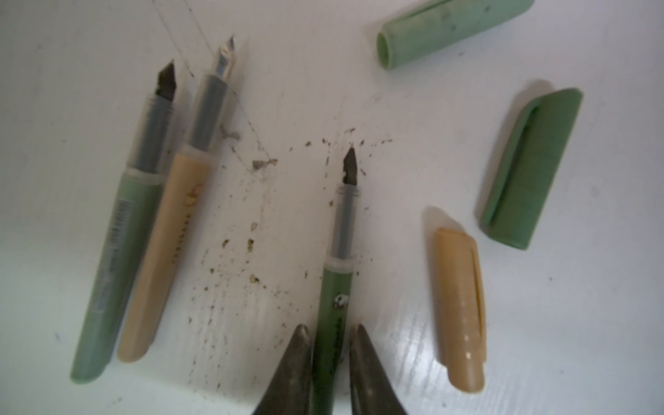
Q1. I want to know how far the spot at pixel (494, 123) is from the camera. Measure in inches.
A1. 3.6 in.

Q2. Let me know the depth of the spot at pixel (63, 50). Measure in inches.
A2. 3.7 in.

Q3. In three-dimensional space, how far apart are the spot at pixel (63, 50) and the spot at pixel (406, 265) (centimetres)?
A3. 16.2 cm.

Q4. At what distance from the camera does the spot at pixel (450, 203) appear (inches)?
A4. 3.7 in.

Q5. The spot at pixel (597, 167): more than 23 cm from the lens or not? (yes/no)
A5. No.

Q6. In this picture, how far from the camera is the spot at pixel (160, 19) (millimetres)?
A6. 93 mm.

